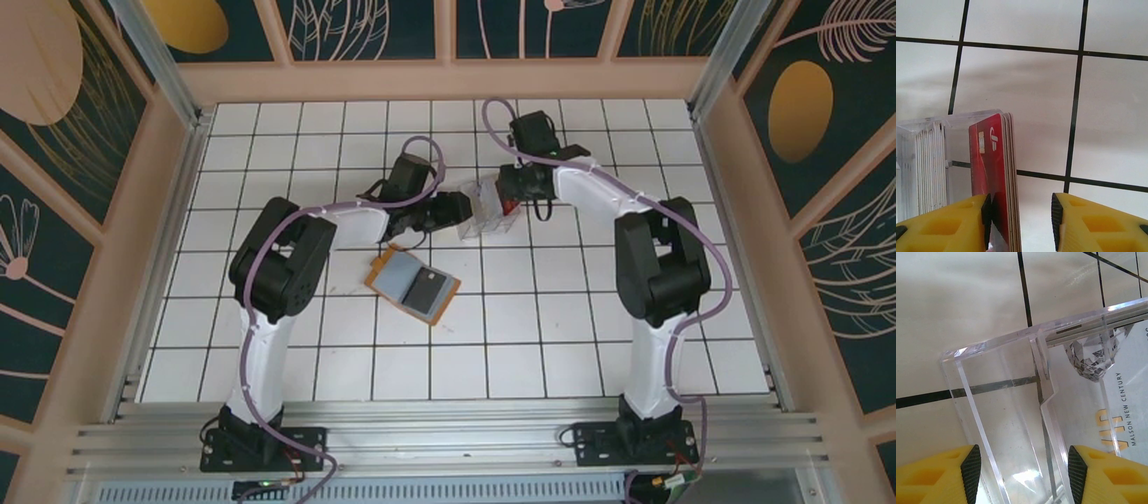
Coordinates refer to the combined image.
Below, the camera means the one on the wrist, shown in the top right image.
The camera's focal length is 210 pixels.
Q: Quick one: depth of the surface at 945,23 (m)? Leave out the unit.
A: 0.177
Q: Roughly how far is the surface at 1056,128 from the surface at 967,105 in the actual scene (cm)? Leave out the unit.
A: 7.5
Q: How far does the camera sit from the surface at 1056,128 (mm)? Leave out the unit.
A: 163
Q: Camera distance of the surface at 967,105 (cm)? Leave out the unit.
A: 16.9
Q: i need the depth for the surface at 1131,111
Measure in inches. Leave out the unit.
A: 6.3
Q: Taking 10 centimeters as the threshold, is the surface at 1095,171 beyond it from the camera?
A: Yes.
